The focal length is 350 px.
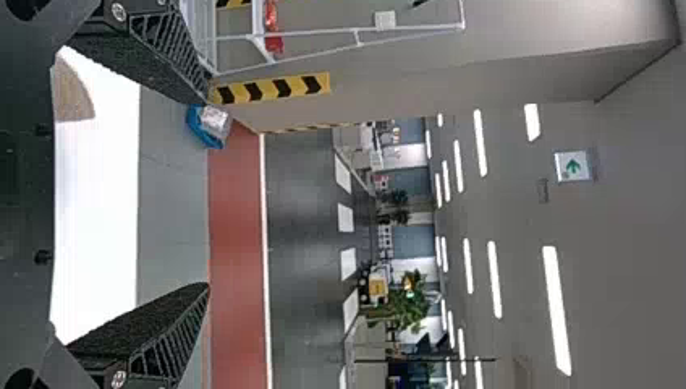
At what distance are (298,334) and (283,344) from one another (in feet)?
1.468

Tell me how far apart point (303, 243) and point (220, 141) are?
89.81 inches

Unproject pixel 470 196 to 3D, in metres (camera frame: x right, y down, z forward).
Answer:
(2.601, 0.085, 7.507)

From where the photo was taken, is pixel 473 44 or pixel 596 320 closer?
pixel 473 44

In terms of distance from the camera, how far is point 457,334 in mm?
10459

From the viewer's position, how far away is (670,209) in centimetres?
199.2

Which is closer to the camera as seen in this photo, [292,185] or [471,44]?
[471,44]

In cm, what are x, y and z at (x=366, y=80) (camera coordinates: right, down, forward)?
(10.9, -67.8, 211.4)

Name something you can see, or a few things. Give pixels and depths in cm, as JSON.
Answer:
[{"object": "sign", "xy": [571, 166], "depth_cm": 271.3}]

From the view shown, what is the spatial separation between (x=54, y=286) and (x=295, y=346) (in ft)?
11.714

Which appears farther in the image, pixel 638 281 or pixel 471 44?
pixel 638 281

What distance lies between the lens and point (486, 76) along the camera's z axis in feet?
7.066

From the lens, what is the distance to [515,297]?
4.935m

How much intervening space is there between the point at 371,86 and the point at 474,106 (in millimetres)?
918

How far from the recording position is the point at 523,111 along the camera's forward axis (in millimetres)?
4160

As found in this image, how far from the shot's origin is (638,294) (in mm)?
2319

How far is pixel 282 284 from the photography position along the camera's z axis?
337.9 centimetres

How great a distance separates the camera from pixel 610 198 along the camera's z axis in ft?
8.321
